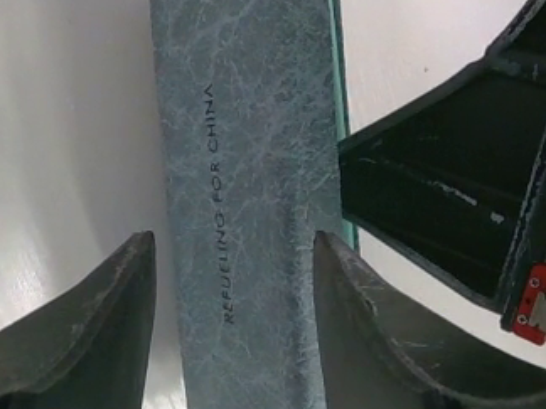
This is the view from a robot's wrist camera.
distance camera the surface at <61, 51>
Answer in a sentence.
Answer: The camera is separated from the surface at <61, 51> by 204 mm.
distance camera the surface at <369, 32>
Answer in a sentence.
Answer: The camera is separated from the surface at <369, 32> by 284 mm.
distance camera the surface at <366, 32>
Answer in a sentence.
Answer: The camera is separated from the surface at <366, 32> by 283 mm.
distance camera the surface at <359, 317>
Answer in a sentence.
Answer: The camera is separated from the surface at <359, 317> by 98 mm.
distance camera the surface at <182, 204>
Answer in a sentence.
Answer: The camera is separated from the surface at <182, 204> by 194 mm.
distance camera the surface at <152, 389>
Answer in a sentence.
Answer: The camera is separated from the surface at <152, 389> by 229 mm.
